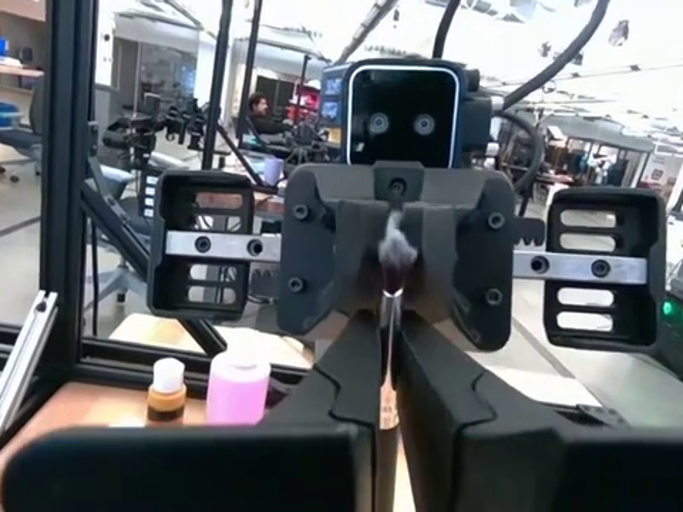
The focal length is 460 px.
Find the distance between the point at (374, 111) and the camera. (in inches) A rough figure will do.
7 inches.
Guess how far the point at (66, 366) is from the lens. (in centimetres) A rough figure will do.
53 centimetres.
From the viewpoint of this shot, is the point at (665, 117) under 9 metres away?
Yes.
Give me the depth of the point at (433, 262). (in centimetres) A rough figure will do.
11 centimetres.
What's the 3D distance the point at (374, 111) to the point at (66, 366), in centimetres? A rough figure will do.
51 centimetres.
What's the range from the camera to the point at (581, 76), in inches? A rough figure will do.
193 inches.
